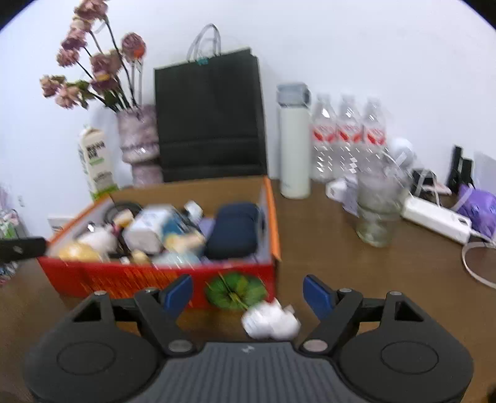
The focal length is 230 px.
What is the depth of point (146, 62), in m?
0.49
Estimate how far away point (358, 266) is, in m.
0.27
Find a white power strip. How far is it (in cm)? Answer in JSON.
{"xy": [437, 219], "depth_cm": 30.4}
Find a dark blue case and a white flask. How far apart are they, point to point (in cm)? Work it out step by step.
Dark blue case: pixel (232, 229), depth ~ 30.7 cm
White flask: pixel (294, 143), depth ~ 41.7 cm
Gap in the image plane ~ 19.6 cm
Depth gap = 41.7 - 30.7 = 11.0 cm
Straight-line distance = sqrt(gap in the image plane**2 + depth gap**2) = sqrt(19.6**2 + 11.0**2) = 22.5 cm
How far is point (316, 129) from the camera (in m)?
0.48
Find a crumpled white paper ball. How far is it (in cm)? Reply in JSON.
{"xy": [270, 319], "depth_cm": 18.7}
